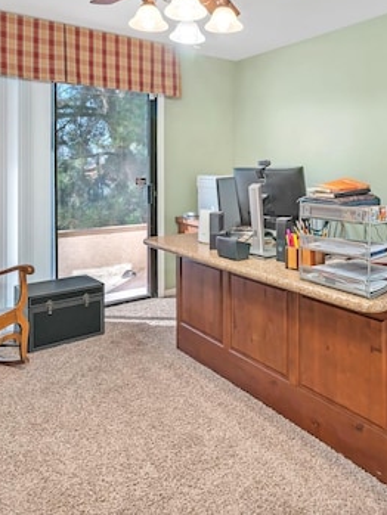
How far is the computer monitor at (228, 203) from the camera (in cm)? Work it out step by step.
Edge pixels: (224, 176), (232, 231)
Real size ~ 36.8 cm
Size in the image = sqrt((232 - 224)**2 + (231 - 176)**2) = 56 px
Focal length ~ 440 px
Distance from the camera = focal length * real size / size in the image = 440 * 36.8 / 56 = 289.1 cm
